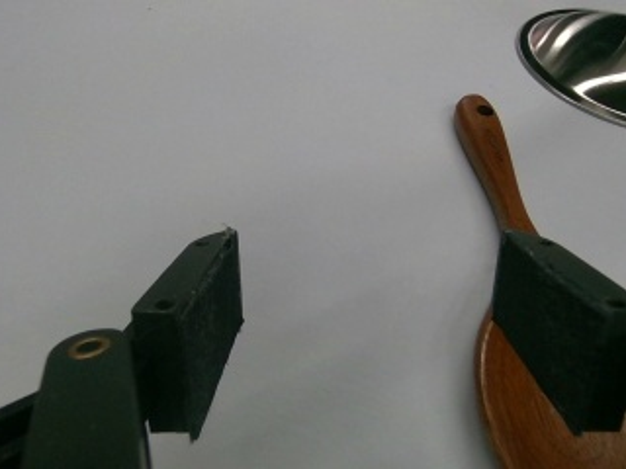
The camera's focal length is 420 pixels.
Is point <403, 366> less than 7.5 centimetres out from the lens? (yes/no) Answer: No
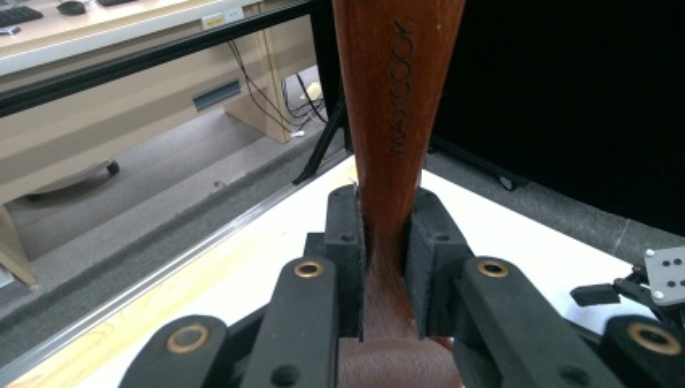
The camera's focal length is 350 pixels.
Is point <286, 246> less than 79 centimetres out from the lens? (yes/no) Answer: Yes
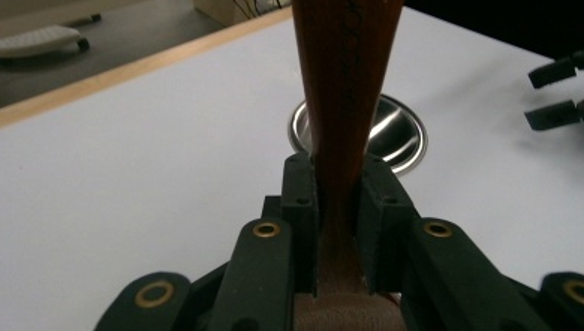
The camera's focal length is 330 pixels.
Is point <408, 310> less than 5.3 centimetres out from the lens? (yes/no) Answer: No
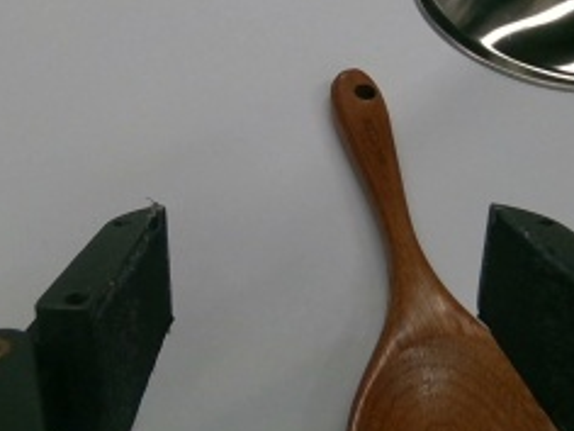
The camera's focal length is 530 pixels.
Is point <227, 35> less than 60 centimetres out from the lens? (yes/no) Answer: Yes
